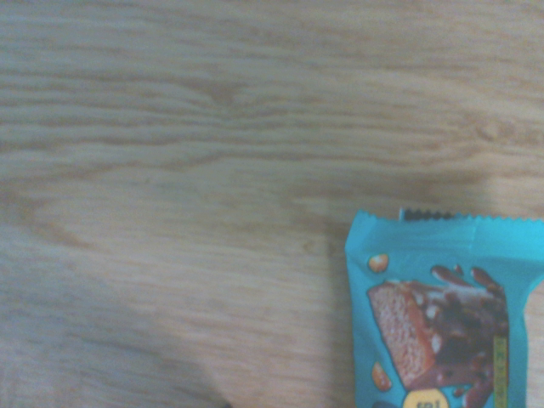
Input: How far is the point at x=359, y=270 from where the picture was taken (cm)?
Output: 14.2 cm
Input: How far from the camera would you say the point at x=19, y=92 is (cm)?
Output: 15.0 cm
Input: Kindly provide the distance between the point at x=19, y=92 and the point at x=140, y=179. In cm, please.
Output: 4.4 cm
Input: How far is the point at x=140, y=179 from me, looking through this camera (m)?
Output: 0.147 m
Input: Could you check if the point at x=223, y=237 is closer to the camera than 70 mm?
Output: No
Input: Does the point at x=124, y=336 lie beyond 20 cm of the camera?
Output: No
